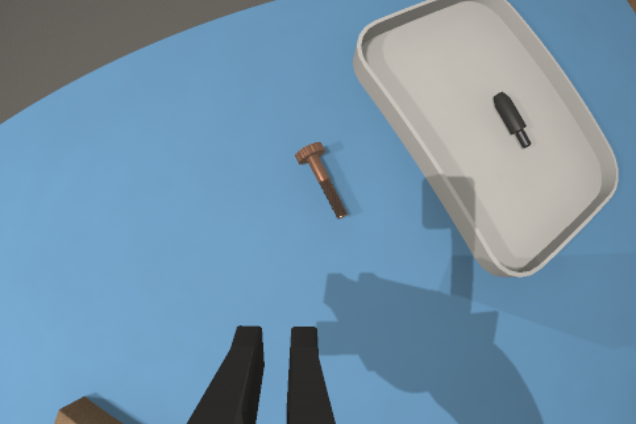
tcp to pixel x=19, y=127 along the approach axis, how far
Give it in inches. Around 5.8in.
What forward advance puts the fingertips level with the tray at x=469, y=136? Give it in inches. Around 5.7in.
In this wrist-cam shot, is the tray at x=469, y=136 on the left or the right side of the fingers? Right.
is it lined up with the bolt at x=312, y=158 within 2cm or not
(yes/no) No.
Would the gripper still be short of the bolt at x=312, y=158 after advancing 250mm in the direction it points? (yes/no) No.
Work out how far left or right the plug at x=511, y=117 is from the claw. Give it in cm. 16.4cm right.
